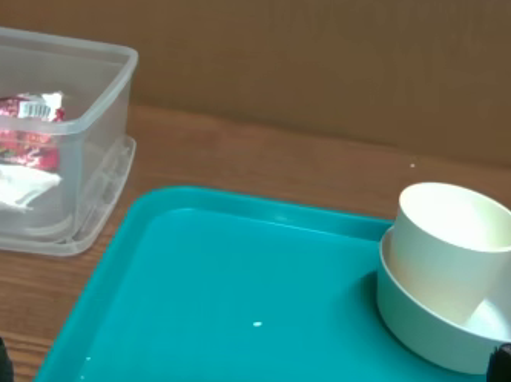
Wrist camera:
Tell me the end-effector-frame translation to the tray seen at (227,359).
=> Left by 1.4 centimetres; down by 15.3 centimetres; forward by 15.2 centimetres
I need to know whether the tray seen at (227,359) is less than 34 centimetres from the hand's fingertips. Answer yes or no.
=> Yes
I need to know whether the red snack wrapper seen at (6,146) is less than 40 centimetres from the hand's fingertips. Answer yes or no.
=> Yes
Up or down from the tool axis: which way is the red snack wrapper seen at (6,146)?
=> Down
